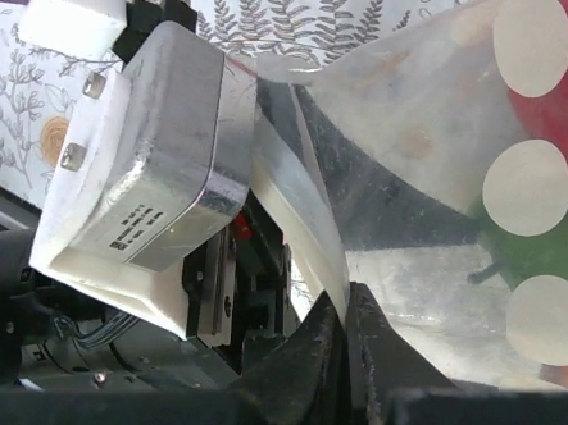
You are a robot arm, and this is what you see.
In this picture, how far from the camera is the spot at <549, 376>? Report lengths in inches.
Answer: about 7.9 inches
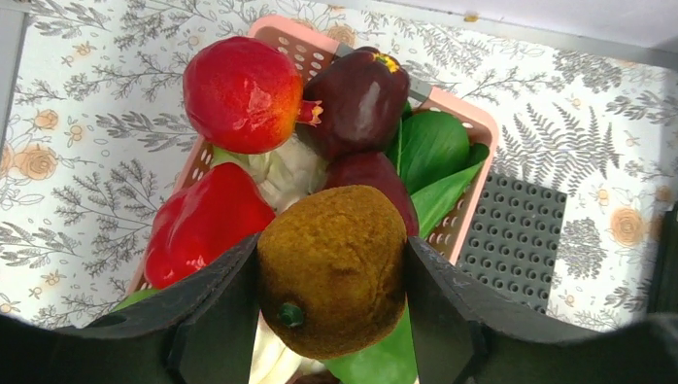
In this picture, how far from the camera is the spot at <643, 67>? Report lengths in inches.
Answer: about 17.8 inches
